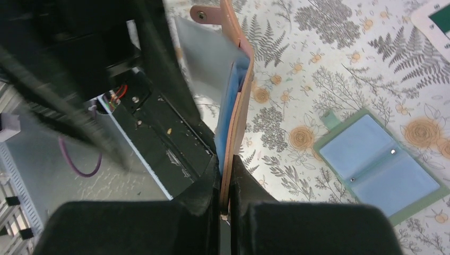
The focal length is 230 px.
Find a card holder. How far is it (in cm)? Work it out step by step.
Position in the image: (388, 180)
Edges: (355, 196), (402, 147)
Size in the image = sqrt((402 - 355)^2 + (196 - 147)^2) = 68 px
Physical size: about 10.0 cm
Distance = focal length * physical size / size in the image = 230 * 10.0 / 68 = 33.8 cm
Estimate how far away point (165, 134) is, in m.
0.486
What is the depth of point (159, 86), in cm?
18.6
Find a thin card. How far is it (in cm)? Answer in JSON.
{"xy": [430, 18], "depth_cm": 34.9}
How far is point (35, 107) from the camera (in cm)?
14.5
